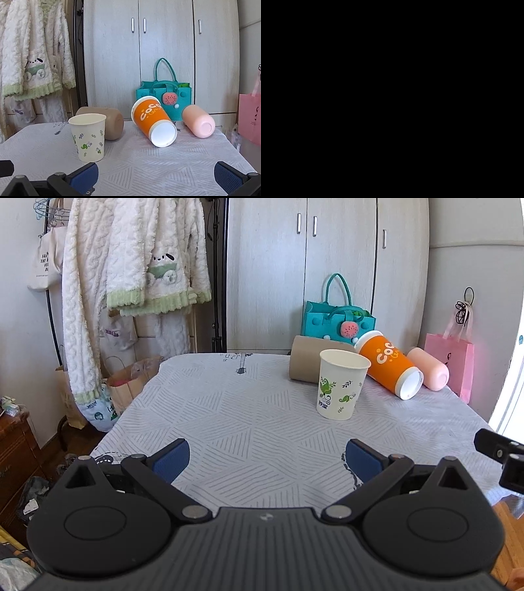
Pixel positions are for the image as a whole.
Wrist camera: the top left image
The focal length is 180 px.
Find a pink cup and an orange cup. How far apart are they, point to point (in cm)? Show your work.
Pink cup: at (199, 123), depth ≈ 40.3 cm
Orange cup: at (154, 122), depth ≈ 36.6 cm
Gap in the image plane ≈ 10.2 cm
Depth gap = 40.3 - 36.6 = 3.7 cm
Total distance = sqrt(gap in the image plane^2 + depth gap^2) = sqrt(10.2^2 + 3.7^2) = 10.9 cm
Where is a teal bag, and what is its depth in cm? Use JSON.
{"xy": [164, 97], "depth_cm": 92.0}
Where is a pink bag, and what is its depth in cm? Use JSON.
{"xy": [257, 119], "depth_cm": 85.7}
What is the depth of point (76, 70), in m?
1.01
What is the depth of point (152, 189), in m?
0.25
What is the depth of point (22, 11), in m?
0.53
